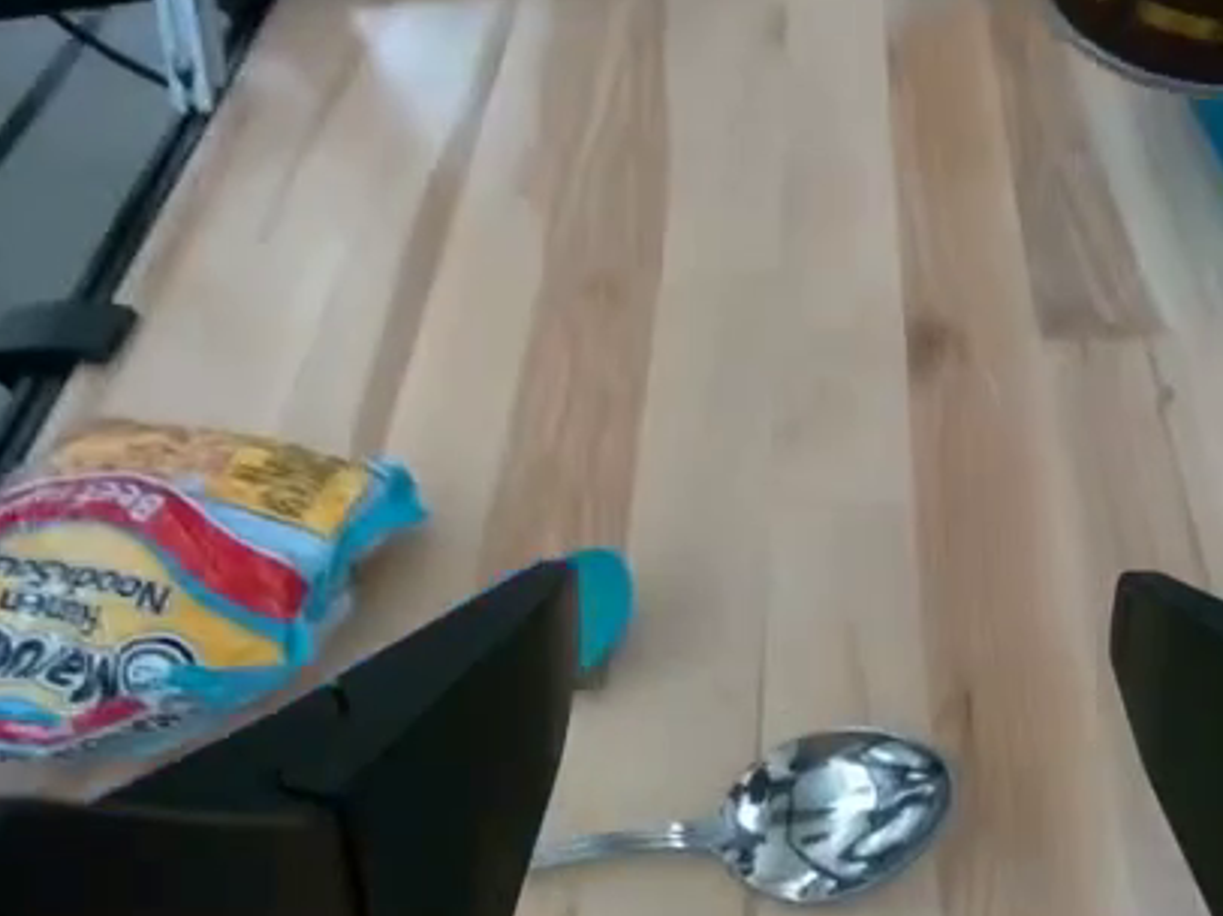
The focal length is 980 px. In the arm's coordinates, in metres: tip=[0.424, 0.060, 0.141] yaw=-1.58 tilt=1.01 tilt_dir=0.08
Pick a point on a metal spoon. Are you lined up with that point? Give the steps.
Metal spoon: at (820, 806)
Going straight down, the gripper lands at: (899, 903)
Gap right in the image ≈ -0.016 m
Gap up in the image ≈ 0.017 m
Image right, in the arm's axes = (cos(yaw), sin(yaw)) = (cos(-1.58), sin(-1.58)) = (-0.009, -1.000)
Image up, in the arm's axes = (-sin(yaw), cos(yaw)) = (1.000, -0.009)
Move = gap right × image right + gap up × image up = -0.016 × (-0.009, -1.000) + 0.017 × (1.000, -0.009) = (0.017, 0.016) m
Target = tip + move = (0.424, 0.060) + (0.017, 0.016) = (0.441, 0.076) m
Distance to move = √(0.017² + 0.016²) = 0.023 m
Lined up (within 0.02 m)? 0.023 ≥ 0.02, so no
